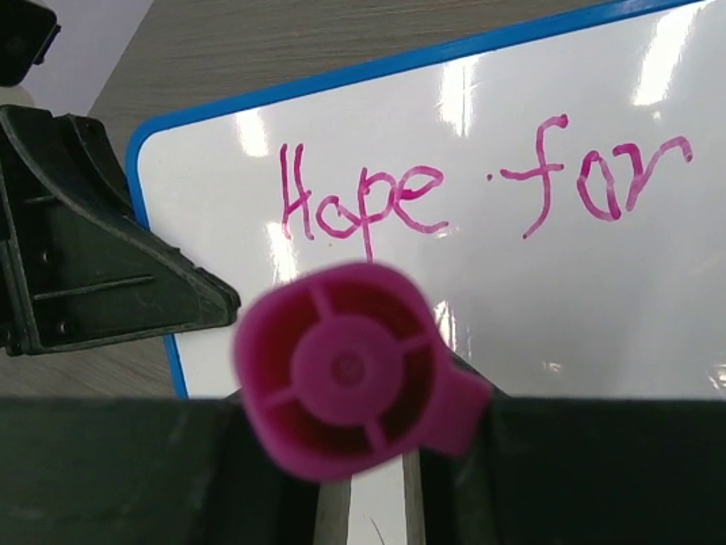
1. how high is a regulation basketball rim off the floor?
A regulation basketball rim is 10 feet (about 3.05 m) above the floor.
2. Estimate the distance that separates the words at x=541, y=174 and the spot at x=191, y=317. Use cm.
About 14.7 cm, straight-line.
3. How far into the scene is the spot at x=717, y=431, counting from the camera, in cm?
Somewhere near 3.3 cm.
4. Taking 12 cm as the threshold, is the words at x=541, y=174 beyond it from the camera? Answer yes or no.
Yes
5. Estimate the distance between the camera and the spot at x=191, y=317. Use cm.
It's roughly 22.0 cm from the lens.
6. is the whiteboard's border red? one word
No
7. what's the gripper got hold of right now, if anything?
A pink marker
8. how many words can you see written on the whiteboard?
Two words
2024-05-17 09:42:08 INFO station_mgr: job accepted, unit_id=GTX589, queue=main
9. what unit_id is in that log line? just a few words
GTX589
